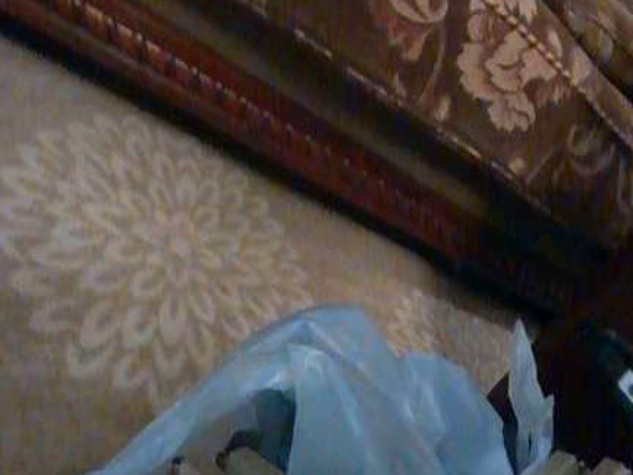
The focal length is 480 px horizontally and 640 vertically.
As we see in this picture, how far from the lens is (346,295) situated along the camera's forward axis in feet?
2.85

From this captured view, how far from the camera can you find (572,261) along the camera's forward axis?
1.06 metres

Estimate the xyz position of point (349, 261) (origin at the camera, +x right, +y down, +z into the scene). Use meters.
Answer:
(0.068, 0.037, 0.943)

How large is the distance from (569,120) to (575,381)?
1.282ft

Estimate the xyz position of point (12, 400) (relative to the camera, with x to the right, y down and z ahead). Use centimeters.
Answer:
(-29.6, 12.1, 49.4)

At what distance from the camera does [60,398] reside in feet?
1.70

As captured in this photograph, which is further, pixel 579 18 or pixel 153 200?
pixel 579 18

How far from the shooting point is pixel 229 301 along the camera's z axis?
0.72m

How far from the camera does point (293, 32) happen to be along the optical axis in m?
0.67

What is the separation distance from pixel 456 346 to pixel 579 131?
1.305 ft

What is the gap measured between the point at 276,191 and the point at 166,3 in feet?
1.03

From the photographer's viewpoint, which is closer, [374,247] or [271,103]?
[271,103]

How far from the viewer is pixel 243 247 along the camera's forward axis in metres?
0.81

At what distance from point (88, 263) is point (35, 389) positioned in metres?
0.15

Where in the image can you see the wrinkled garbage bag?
[334,427]

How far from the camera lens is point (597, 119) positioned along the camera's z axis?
33.18 inches

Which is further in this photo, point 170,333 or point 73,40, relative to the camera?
point 73,40

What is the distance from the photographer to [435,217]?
3.193 feet
